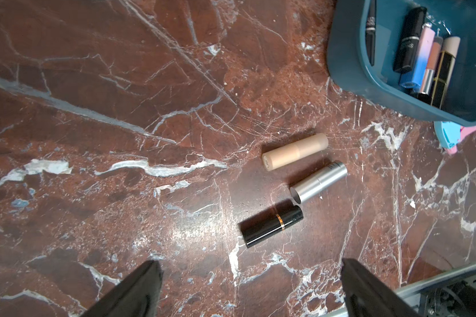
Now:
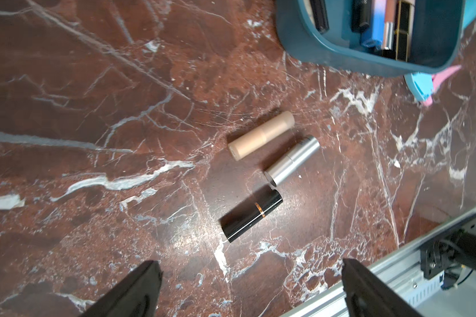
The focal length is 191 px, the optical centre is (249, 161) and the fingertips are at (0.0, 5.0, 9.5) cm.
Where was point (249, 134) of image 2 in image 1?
[284, 148]
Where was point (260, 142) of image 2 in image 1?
[293, 158]
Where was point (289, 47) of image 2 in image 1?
[334, 74]
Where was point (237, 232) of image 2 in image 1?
[256, 239]
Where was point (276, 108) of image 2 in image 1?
[311, 128]
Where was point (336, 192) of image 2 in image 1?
[352, 220]
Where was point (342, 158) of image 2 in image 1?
[363, 188]
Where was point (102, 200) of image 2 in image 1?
[140, 183]
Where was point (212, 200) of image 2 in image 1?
[237, 203]
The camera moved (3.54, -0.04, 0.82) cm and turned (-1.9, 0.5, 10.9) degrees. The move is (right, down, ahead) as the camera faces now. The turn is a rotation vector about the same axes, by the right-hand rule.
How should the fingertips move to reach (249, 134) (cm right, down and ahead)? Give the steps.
Match in image 1: (284, 148)
Lens distortion: small
With the camera's turn undone = (284, 148) rotated by (1.9, -0.5, -10.9) degrees = (279, 135)
Disparity in x = 279 - 249 = 30 px
Pixels from centre = 279 - 249 = 30 px
Depth = (focal length * move right - pixels from centre * move ahead) / disparity = (191 * 3.54 - 30 * 0.82) / 30 = (676.14 - 24.6) / 30 = 651.54 / 30 = 21.7 cm
Right of the camera: about -0.1 cm
Down from the camera: about -2.9 cm
Offset = (right, down, depth) - fingertips = (-0.1, -2.9, 21.7) - (0.0, 5.0, 9.5) = (-0.1, -7.9, 12.2) cm
Between the fingers? no
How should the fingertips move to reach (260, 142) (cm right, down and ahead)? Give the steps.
Match in image 1: (293, 158)
Lens distortion: small
With the camera's turn undone = (293, 158) rotated by (1.9, -0.5, -10.9) degrees = (289, 144)
Disparity in x = 289 - 260 = 29 px
Pixels from centre = 289 - 249 = 40 px
Depth = (focal length * move right - pixels from centre * move ahead) / disparity = (191 * 3.54 - 40 * 0.82) / 29 = (676.14 - 32.8) / 29 = 643.34 / 29 = 22.2 cm
Right of the camera: about 1.3 cm
Down from the camera: about -2.0 cm
Offset = (right, down, depth) - fingertips = (1.3, -2.0, 22.2) - (0.0, 5.0, 9.5) = (1.3, -7.0, 12.7) cm
Between the fingers? no
